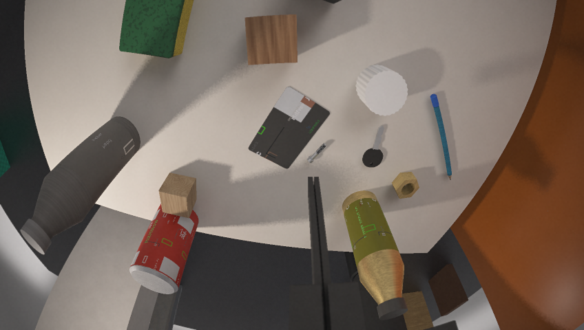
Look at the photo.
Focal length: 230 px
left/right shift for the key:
right by 8 centimeters
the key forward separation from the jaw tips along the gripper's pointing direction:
10 centimeters
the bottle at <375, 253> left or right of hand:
right
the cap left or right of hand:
right
